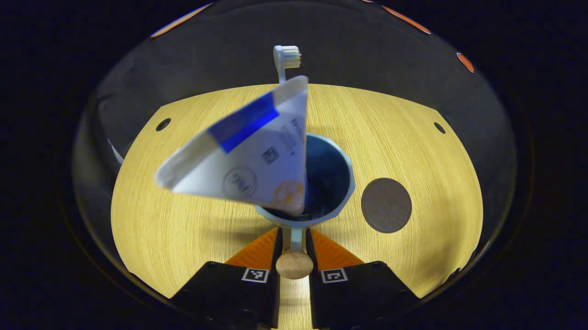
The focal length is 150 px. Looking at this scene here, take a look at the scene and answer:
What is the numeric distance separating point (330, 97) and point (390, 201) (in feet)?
0.987

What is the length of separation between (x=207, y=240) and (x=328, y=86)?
481 millimetres

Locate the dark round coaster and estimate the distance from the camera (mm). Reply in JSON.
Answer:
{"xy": [387, 205], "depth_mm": 194}

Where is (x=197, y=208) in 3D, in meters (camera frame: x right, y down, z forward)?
(-0.157, 0.077, 0.197)

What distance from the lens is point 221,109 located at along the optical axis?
31.9 cm

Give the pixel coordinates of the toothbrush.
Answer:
(285, 57)

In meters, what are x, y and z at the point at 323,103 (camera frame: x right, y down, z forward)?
(0.073, -0.176, 0.315)

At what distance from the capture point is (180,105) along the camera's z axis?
1.121 feet

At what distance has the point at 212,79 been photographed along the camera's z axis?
29.2 centimetres

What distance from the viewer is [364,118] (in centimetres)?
29.3

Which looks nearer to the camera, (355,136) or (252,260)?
(252,260)

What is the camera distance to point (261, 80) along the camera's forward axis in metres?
0.329

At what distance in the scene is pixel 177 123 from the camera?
31.1 centimetres

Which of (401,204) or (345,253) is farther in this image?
(401,204)

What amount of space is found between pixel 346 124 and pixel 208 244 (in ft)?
1.170

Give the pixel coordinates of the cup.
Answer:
(342, 184)

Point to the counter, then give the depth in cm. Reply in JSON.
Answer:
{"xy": [174, 219], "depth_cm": 18.4}

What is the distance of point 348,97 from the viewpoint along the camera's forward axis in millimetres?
325

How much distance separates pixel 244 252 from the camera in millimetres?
89

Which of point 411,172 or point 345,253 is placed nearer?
point 345,253

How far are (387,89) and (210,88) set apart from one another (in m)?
0.532
